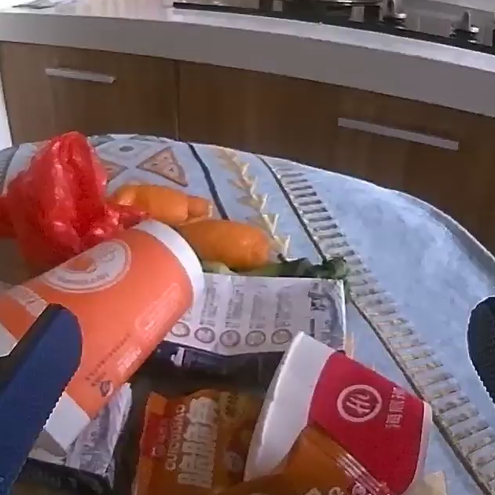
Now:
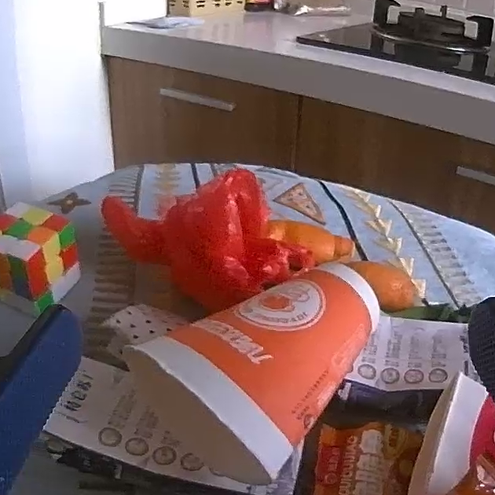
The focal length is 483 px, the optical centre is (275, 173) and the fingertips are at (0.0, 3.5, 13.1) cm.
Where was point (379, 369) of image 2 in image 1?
[218, 332]
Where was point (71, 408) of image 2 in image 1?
out of view
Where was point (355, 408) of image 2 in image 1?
[191, 375]
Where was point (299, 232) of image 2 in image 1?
[150, 195]
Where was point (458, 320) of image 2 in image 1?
[315, 275]
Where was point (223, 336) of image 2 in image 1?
[22, 301]
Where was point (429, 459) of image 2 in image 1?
[259, 429]
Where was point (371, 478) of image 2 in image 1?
[200, 451]
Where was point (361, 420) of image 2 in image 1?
[192, 387]
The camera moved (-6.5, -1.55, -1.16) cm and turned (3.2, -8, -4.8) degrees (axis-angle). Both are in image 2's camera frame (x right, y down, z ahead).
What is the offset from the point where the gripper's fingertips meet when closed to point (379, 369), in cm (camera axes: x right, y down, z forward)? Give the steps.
Same point in image 1: (218, 332)
Lens distortion: too large to triangulate
Depth ≈ 26.5 cm
Right of the camera ≈ 6.1 cm
Down from the camera ≈ 11.6 cm
Offset = (right, down, depth) - fingertips = (6.1, 11.6, 26.5) - (0.0, 3.5, 13.1) = (6.1, 8.1, 13.4) cm
Would the fingertips close on that exact spot? no
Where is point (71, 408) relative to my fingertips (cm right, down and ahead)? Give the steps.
Same point in image 1: out of view, so can't triangulate
Depth ≈ 20.7 cm
Right of the camera ≈ -10.3 cm
Down from the camera ≈ 11.8 cm
Offset = (right, down, depth) - fingertips = (-10.3, 11.8, 20.7) - (0.0, 3.5, 13.1) = (-10.3, 8.3, 7.6) cm
Would the fingertips close on that exact spot? no
